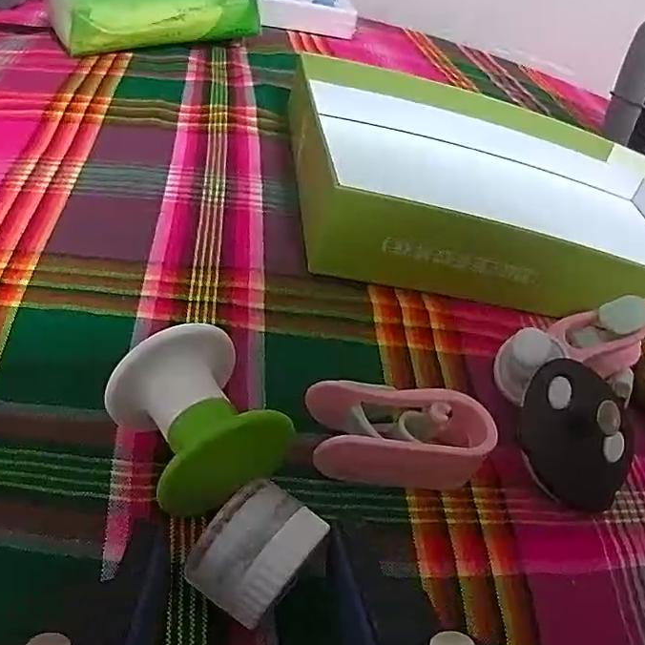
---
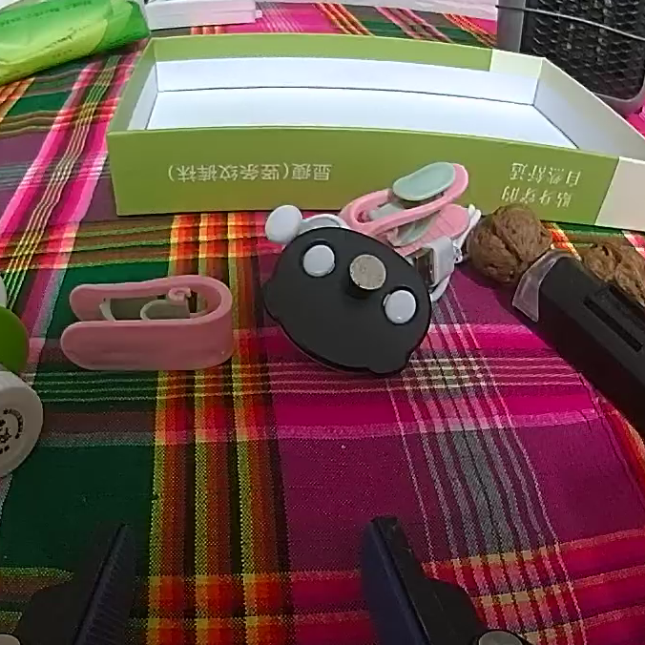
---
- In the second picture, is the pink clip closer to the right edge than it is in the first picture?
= no
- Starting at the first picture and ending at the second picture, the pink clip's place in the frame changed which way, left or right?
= left
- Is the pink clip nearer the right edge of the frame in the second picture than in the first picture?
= no
